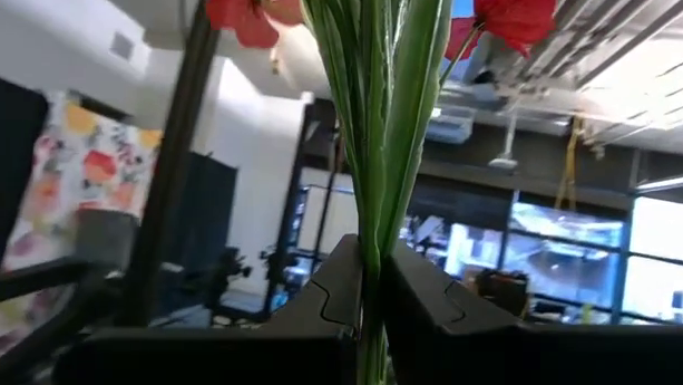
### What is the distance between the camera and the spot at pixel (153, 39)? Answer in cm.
About 434.8 centimeters from the camera.

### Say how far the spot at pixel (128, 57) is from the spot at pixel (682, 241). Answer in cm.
Roughly 665.0 centimeters in a straight line.

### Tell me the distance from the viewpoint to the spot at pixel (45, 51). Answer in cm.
Maybe 305.8 centimeters.

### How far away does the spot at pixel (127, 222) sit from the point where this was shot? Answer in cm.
280.8 centimeters.

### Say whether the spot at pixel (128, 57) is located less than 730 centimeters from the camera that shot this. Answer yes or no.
yes

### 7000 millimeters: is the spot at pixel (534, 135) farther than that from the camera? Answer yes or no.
no

